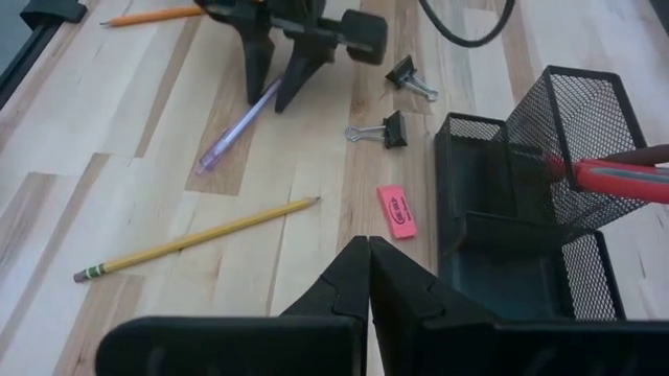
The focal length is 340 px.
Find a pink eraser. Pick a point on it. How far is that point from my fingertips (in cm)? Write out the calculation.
Where the fingertips would meet: pixel (369, 248), depth ≈ 10.9 cm
Pink eraser: pixel (391, 192), depth ≈ 29.7 cm
Forward = object depth - fingertip depth = 29.7 - 10.9 = 18.8 cm
Right of the fingertips ≈ 3.8 cm
Down from the fingertips ≈ -1.7 cm
Distance = sqrt(forward^2 + right^2 + down^2) = sqrt(18.8^2 + 3.8^2 + (-1.7)^2) = 19.3 cm
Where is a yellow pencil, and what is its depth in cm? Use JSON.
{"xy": [193, 239], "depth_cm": 26.6}
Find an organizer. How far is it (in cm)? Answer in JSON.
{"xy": [524, 255], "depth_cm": 27.9}
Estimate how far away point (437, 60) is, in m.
0.39
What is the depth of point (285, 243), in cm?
27.4
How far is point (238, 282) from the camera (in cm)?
25.7
